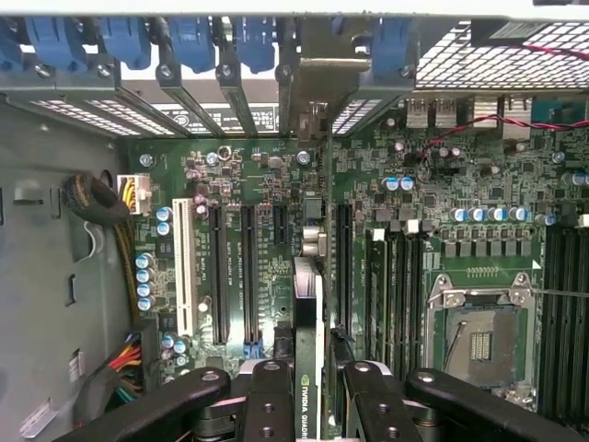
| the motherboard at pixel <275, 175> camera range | 0.235 m. |
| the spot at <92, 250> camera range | 0.184 m. |
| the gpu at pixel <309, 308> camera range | 0.130 m. |
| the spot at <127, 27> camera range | 0.106 m. |
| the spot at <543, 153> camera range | 0.240 m. |
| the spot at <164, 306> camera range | 0.237 m. |
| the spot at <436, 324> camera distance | 0.245 m. |
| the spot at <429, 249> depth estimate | 0.241 m. |
